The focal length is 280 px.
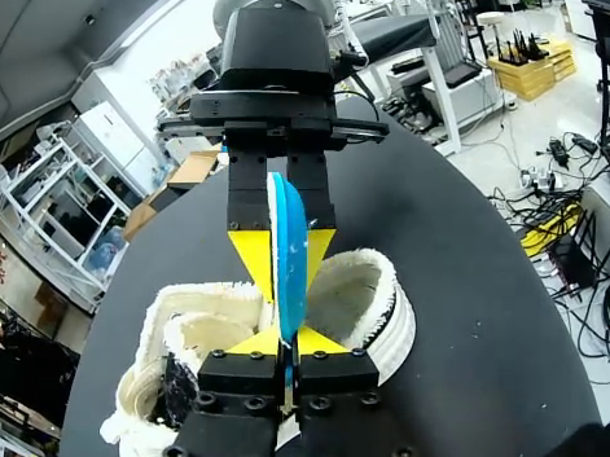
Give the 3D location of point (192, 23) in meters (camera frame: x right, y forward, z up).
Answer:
(-1.794, 3.276, 3.375)

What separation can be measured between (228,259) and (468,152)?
1446mm

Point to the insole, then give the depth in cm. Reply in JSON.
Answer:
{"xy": [290, 223], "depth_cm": 9.8}

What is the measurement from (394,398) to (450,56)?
1816 millimetres

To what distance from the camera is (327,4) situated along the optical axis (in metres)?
0.153

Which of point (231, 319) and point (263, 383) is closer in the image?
point (263, 383)

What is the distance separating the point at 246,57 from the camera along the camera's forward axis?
0.125 m

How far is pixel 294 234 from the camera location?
98mm

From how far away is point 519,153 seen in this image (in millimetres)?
1060

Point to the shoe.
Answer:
(372, 299)

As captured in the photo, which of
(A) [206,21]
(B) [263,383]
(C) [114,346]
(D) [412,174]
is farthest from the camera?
(A) [206,21]

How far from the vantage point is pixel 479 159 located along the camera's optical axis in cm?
119.2

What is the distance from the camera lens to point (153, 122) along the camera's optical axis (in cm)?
411.8

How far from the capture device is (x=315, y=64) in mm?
131

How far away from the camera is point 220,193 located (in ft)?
1.597

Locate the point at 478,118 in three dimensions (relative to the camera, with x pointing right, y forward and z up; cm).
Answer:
(103.5, 128.7, 64.4)

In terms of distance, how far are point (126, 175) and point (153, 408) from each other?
4.141 m

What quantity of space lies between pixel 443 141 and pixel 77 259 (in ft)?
11.410

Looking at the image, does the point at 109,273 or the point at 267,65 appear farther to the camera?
the point at 109,273
